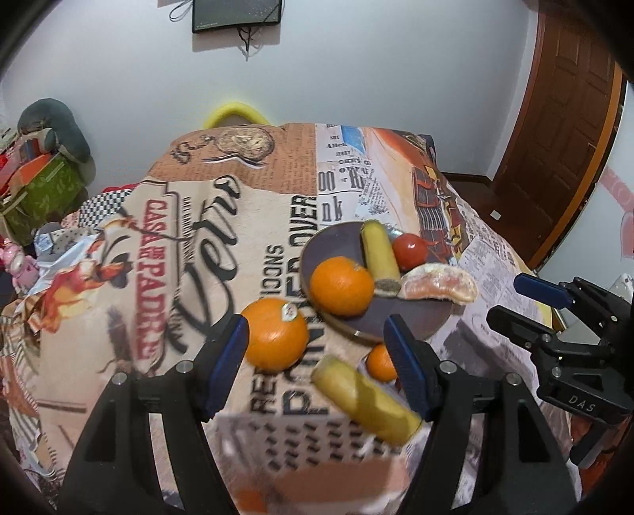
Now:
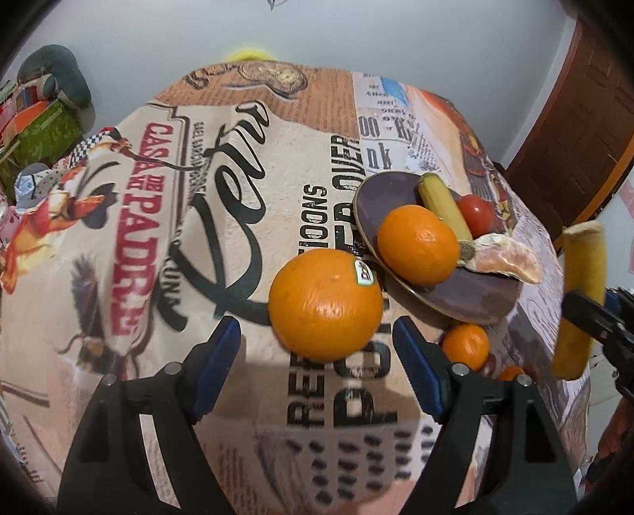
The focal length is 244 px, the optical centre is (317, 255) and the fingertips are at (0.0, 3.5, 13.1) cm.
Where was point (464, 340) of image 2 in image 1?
[382, 356]
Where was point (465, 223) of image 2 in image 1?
[395, 261]
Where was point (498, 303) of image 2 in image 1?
[430, 323]
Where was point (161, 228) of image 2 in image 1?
[166, 287]
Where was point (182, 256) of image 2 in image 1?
[181, 307]
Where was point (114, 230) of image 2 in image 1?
[134, 289]
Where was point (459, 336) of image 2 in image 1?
[379, 352]
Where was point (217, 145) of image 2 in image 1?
[200, 220]
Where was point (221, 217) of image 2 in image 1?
[206, 278]
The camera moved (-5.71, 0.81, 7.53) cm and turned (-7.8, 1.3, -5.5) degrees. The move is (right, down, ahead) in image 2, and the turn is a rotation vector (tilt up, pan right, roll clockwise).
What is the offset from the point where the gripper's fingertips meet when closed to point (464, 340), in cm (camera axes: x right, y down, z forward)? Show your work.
Match in image 1: (382, 356)
Lens distortion: too large to triangulate
Depth by eye: about 13.7 cm
Right of the camera: about 10.0 cm
Down from the camera: about 5.8 cm
From the fingertips = (right, down, depth) - fingertips = (10.0, 5.8, 13.7) - (0.0, 3.5, 13.1) = (10.0, 2.3, 0.6) cm
Between the fingers? no
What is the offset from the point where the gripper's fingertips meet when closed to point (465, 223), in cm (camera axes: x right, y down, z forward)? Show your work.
Match in image 1: (395, 261)
Lens distortion: too large to triangulate
Depth by eye: about 19.9 cm
Right of the camera: about 14.1 cm
Down from the camera: about -3.0 cm
From the fingertips = (right, down, depth) - fingertips = (14.1, -3.0, 19.9) - (0.0, 3.5, 13.1) = (14.1, -6.5, 6.8) cm
Between the fingers? no
